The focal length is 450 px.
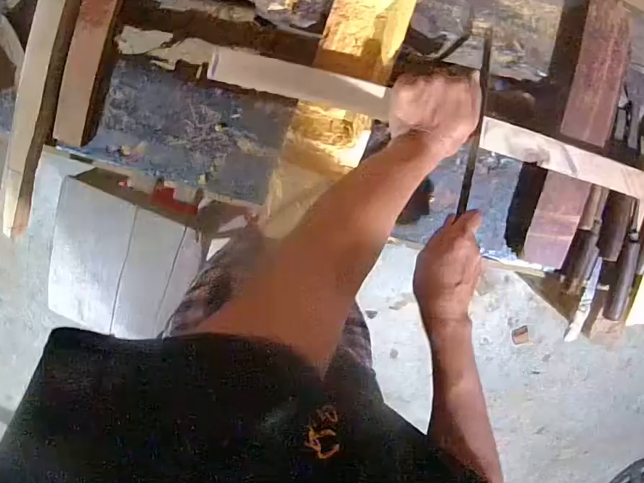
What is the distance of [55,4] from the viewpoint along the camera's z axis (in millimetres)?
432

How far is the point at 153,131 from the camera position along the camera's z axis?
524 mm

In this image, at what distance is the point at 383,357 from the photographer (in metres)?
1.369

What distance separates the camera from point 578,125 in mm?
465

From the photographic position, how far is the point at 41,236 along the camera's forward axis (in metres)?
1.331

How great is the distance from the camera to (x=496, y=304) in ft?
4.389

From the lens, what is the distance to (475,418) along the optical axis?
1.322ft

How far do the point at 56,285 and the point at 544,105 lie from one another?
891 millimetres

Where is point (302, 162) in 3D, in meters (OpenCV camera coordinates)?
(-0.022, -0.087, 0.489)

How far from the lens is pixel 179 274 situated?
741mm

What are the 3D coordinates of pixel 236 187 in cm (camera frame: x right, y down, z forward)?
(-10.7, -6.6, 54.7)

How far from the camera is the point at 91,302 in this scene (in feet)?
2.560

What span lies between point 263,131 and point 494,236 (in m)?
0.323

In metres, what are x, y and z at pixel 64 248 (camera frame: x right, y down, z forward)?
(-0.482, 0.028, 0.741)
